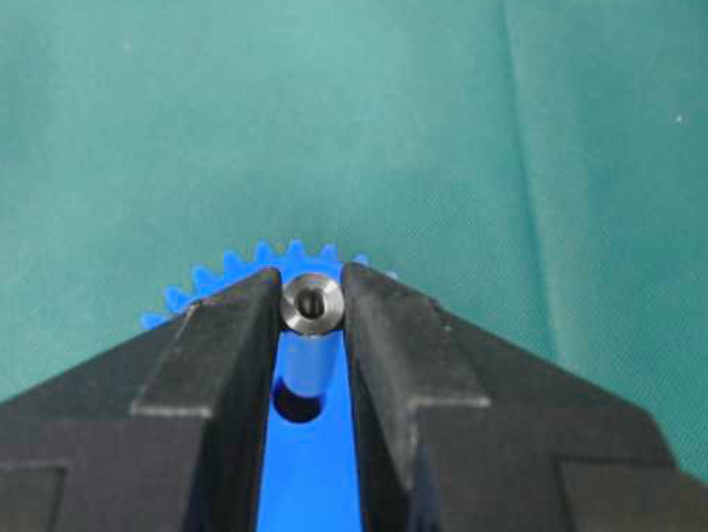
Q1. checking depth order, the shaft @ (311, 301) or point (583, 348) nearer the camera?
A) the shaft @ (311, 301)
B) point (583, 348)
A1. A

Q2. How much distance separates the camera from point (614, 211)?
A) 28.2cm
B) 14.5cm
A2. A

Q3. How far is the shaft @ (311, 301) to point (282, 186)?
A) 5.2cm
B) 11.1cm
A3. B

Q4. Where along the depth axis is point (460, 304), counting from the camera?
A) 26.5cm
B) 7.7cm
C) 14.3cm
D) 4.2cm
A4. A

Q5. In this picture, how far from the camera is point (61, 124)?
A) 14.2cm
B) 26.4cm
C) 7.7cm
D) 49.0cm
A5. B

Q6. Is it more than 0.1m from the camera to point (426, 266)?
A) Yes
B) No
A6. A

